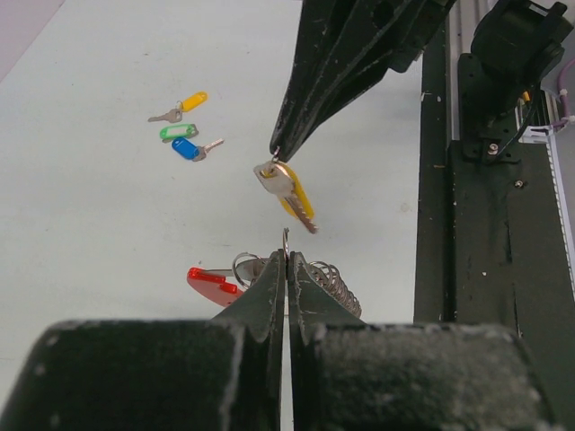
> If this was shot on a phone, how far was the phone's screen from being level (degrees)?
29 deg
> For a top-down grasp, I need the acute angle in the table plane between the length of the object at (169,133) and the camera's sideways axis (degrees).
5 deg
